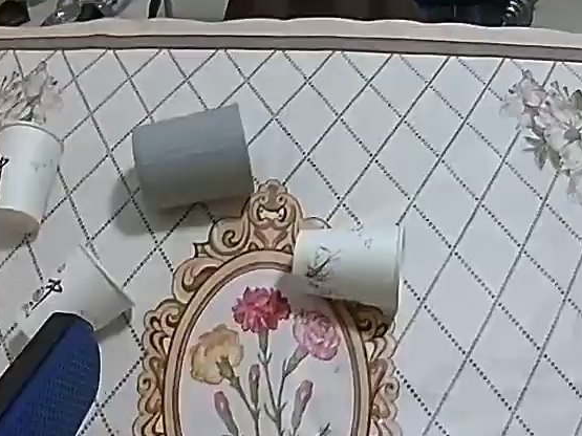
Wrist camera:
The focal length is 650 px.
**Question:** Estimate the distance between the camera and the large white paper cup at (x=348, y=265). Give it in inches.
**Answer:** 20in

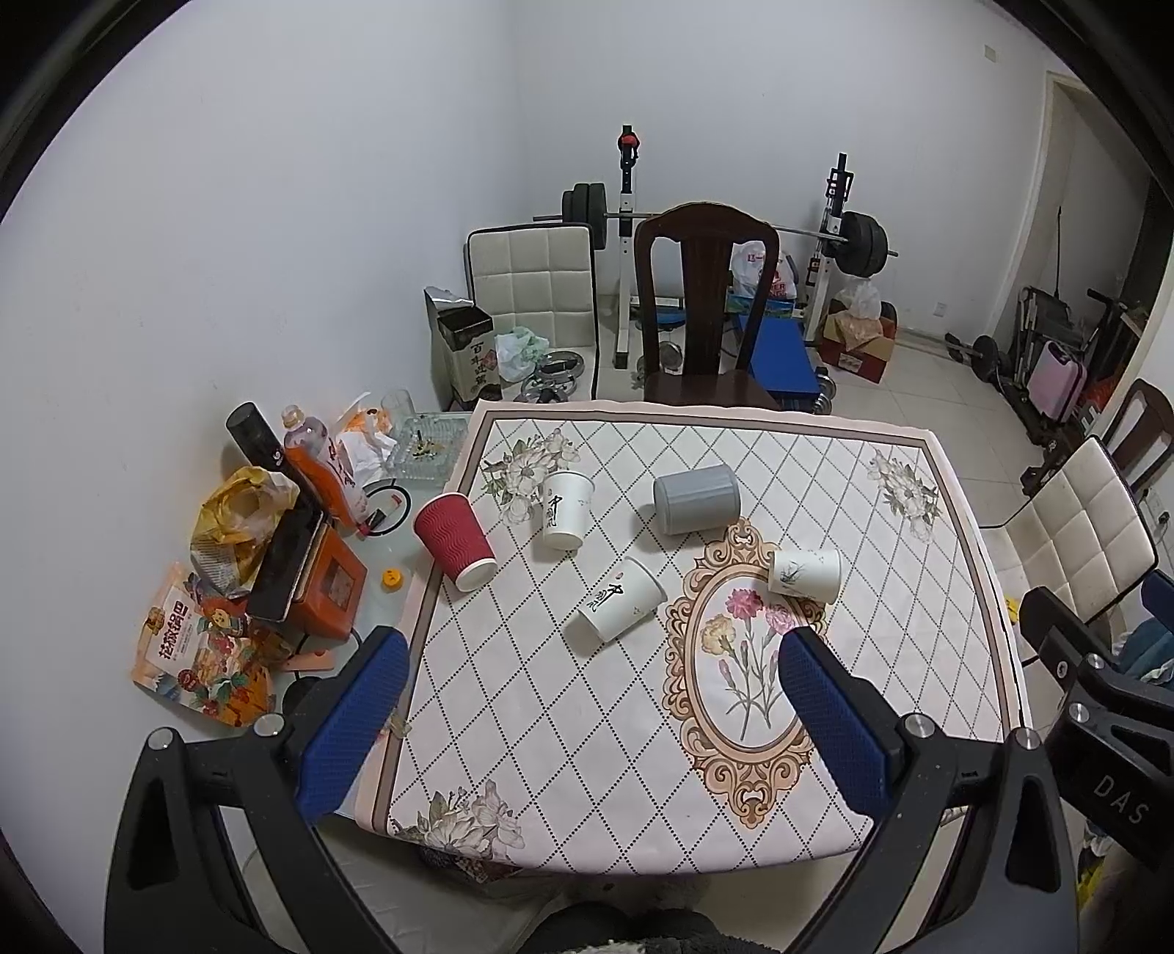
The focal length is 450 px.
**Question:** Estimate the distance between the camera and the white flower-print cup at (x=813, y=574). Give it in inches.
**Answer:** 19in

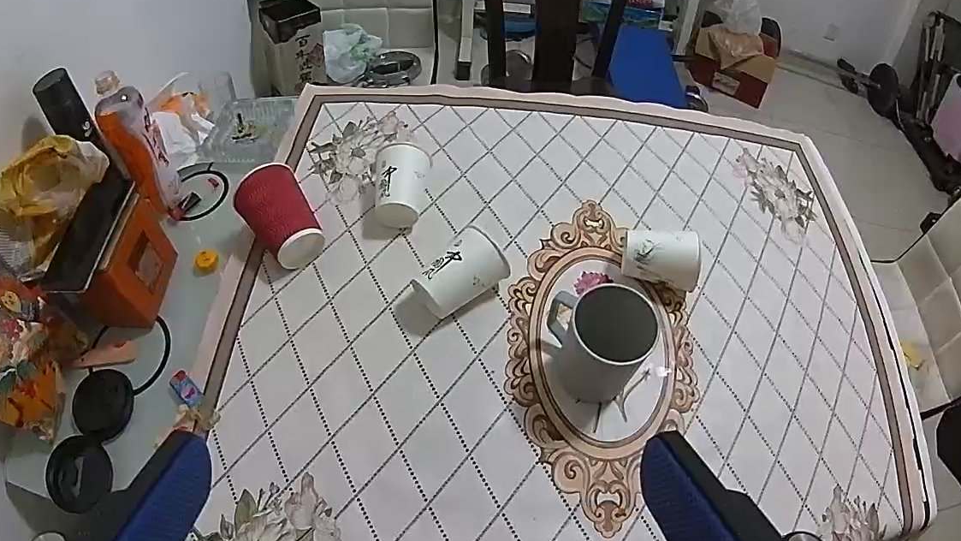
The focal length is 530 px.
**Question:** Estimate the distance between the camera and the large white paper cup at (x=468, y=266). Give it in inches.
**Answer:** 21in

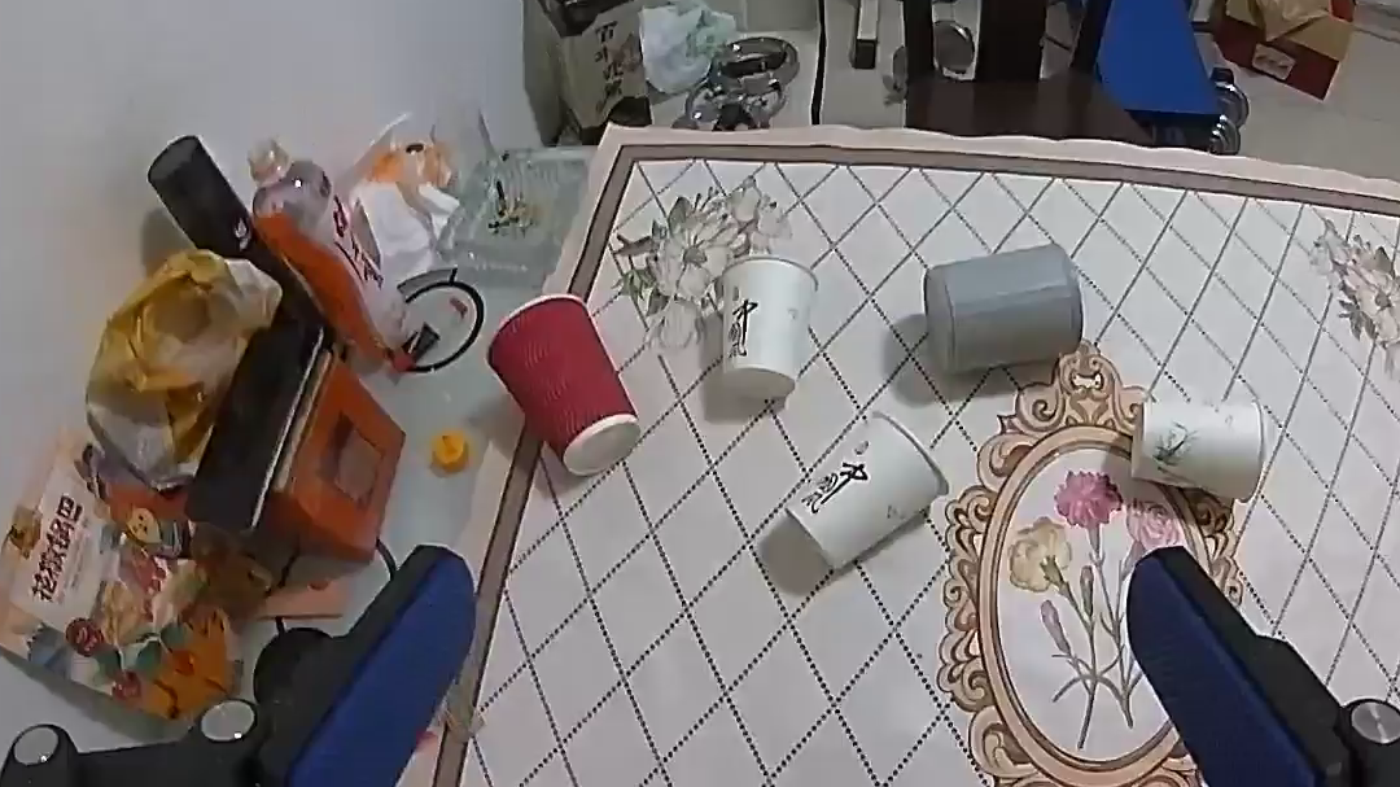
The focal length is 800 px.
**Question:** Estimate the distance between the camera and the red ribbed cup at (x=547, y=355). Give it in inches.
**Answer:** 21in

